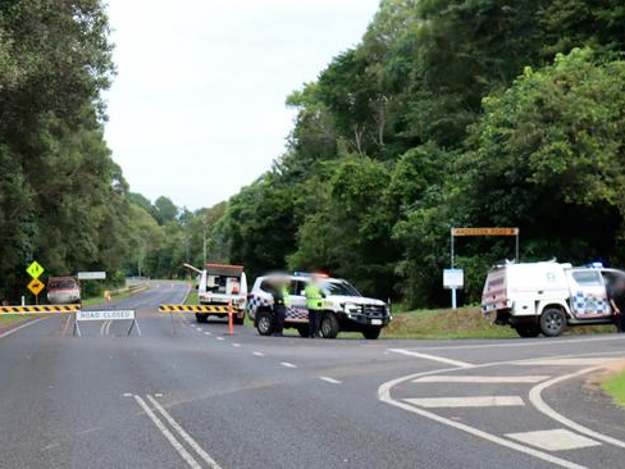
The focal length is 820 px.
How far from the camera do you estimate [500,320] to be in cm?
2303

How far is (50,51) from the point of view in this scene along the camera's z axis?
16749mm

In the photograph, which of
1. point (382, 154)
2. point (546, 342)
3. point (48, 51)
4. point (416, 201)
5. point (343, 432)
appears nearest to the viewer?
point (343, 432)

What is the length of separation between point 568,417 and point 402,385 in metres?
3.36

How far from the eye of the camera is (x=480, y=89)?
4709 centimetres

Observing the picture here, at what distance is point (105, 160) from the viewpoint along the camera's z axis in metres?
57.3

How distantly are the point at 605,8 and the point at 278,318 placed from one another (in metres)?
23.5

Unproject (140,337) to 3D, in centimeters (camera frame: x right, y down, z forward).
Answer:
(-522, 313, 2506)

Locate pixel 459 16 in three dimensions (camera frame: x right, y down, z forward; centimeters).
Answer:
(797, -1187, 4427)

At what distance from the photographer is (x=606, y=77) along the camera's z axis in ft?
96.2

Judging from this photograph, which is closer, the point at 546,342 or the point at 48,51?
the point at 48,51

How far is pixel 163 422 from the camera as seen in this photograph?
31.1 feet

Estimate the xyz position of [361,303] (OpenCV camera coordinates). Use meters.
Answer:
(1.43, 1.98, 23.65)

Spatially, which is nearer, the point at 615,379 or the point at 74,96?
the point at 615,379

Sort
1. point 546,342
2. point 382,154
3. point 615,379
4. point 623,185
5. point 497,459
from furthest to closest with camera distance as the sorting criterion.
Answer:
point 382,154 → point 623,185 → point 546,342 → point 615,379 → point 497,459

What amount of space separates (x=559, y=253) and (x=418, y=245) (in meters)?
7.16

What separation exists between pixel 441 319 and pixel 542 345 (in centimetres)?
793

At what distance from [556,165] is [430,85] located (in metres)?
23.5

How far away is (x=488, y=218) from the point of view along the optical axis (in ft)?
106

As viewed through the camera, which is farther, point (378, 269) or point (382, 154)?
point (382, 154)

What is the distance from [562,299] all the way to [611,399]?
37.4ft

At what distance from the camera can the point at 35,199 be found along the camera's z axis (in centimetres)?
4944

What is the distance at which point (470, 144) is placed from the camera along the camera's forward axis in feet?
118
